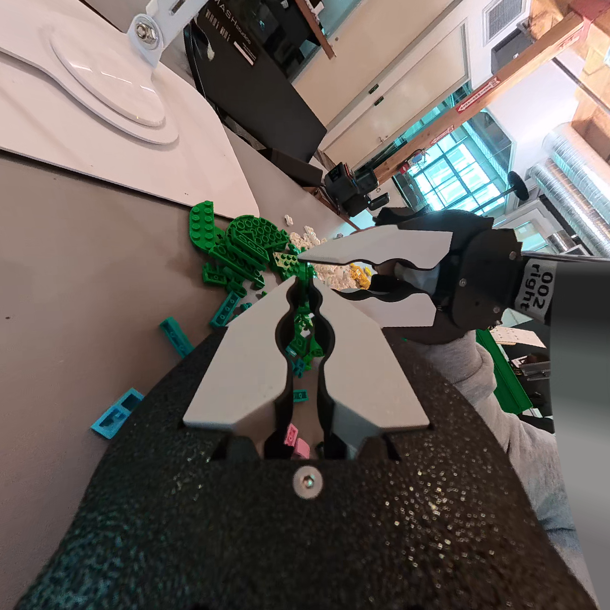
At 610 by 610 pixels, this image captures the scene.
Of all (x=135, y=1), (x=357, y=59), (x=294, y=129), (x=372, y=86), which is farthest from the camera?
(x=372, y=86)

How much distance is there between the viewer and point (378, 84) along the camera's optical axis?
3.733m

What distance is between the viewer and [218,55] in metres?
0.325

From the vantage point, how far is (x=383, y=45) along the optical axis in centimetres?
339.9

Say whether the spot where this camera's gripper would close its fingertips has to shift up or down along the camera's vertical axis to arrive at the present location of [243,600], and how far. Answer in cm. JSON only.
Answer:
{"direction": "down", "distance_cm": 5.8}

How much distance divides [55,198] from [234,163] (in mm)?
177

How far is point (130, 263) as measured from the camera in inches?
5.20

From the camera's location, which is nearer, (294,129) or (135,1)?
(135,1)

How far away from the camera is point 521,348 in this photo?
3847 millimetres

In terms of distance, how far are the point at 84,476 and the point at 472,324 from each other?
0.230m

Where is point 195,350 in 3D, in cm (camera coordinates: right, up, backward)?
(-3.6, -1.5, -8.5)

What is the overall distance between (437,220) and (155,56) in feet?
0.854

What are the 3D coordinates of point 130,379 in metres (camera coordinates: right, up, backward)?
(-0.074, -0.032, -0.109)

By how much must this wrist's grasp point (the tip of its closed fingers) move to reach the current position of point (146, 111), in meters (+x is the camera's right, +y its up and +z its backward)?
(-0.109, 0.118, -0.025)

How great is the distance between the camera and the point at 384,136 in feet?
15.514

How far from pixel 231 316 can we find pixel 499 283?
0.192m

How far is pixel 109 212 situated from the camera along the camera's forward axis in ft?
0.445

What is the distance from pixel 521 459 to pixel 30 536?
42.1cm

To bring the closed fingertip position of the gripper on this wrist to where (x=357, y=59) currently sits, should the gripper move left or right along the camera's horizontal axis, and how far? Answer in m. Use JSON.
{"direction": "right", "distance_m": 0.709}

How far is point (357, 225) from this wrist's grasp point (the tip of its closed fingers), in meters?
0.497

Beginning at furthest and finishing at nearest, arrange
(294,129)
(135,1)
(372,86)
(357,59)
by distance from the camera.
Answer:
(372,86), (357,59), (294,129), (135,1)

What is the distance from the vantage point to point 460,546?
0.042 m

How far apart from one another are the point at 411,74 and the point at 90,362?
17.674 ft

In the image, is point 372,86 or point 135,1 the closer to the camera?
point 135,1

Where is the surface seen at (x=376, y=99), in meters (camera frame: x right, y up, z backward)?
(1.110, 3.202, -3.983)

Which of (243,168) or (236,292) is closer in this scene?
(236,292)

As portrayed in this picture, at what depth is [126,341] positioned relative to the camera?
11.4cm
